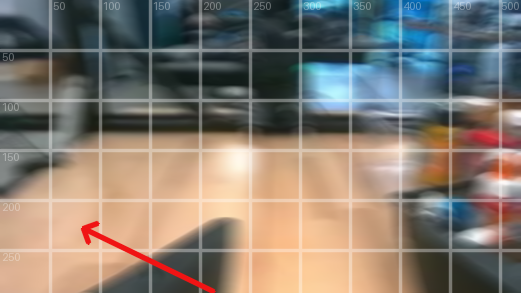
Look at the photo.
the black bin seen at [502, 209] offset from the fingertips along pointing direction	20.4 cm.
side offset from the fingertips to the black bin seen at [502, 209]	17.9 cm to the right.
